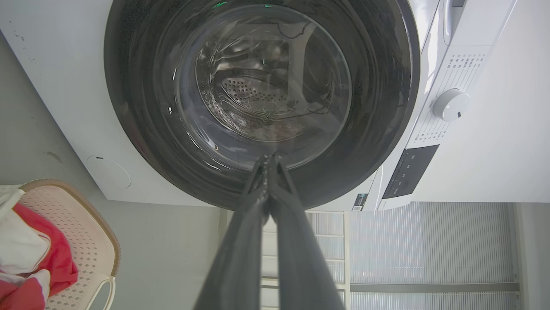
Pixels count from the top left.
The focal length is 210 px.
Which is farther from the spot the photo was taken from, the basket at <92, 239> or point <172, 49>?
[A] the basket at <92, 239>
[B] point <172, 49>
A

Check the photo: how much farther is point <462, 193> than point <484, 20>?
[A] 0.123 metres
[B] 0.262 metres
B

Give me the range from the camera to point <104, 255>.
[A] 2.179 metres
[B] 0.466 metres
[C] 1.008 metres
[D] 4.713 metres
B

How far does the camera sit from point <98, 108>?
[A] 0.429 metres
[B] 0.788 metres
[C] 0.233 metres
A

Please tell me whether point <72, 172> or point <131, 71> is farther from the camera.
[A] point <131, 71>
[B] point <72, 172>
B

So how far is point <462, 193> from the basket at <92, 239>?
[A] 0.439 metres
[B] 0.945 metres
B

